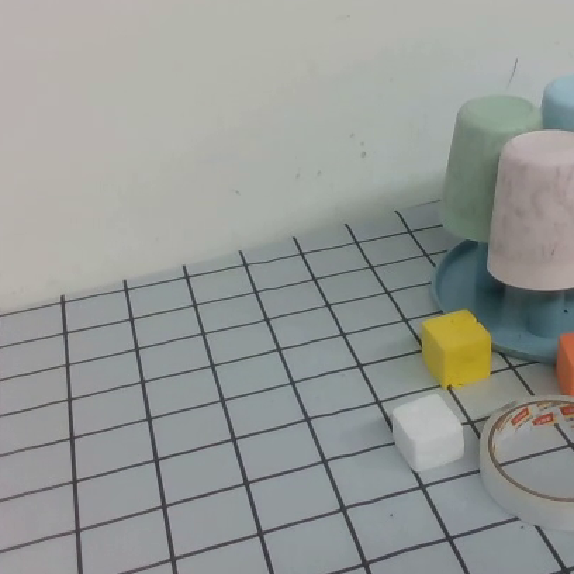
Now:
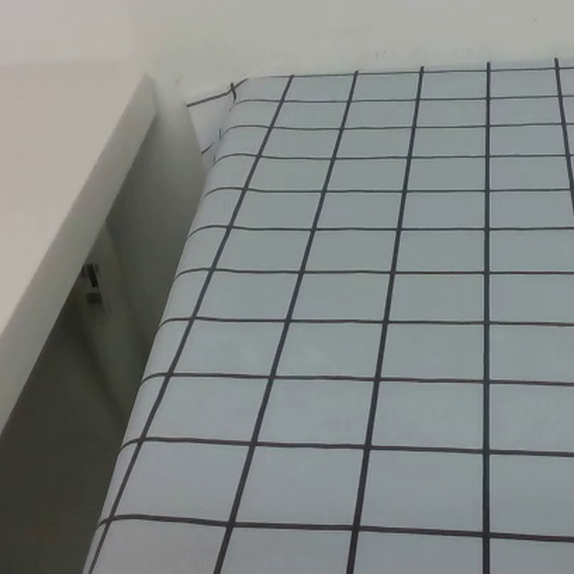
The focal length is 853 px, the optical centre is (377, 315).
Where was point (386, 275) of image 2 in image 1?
[70, 535]
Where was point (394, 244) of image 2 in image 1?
[73, 500]
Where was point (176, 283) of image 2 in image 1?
out of view
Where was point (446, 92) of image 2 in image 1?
[90, 319]
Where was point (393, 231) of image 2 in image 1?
[69, 485]
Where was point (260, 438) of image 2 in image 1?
out of view
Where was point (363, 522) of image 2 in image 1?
out of view
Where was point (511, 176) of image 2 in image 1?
[167, 399]
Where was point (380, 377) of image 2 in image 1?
out of view
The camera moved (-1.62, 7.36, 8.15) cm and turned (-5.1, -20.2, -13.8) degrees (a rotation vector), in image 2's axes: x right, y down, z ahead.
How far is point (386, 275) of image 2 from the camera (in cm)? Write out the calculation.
In image 1: (70, 535)
Lens distortion: small
Corrected for the turn = (70, 535) rotated by (5.1, 20.2, 13.8) degrees = (352, 406)
Parallax in y = 406 − 275 = 131 px
Pixels from centre = 406 − 315 = 91 px
Depth = (focal length × move down − pixels from centre × move ahead) / parallax = (853 × 7.36 − 91 × 8.15) / 131 = (6278.08 − 741.65) / 131 = 5536.43 / 131 = 42.3 cm
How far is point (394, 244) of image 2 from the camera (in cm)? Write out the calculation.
In image 1: (73, 500)
Lens distortion: small
Corrected for the turn = (73, 500) rotated by (5.1, 20.2, 13.8) degrees = (362, 376)
Parallax in y = 376 − 244 = 132 px
Pixels from centre = 376 − 315 = 61 px
Depth = (focal length × move down − pixels from centre × move ahead) / parallax = (853 × 7.36 − 61 × 8.15) / 132 = (6278.08 − 497.15) / 132 = 5780.93 / 132 = 43.8 cm
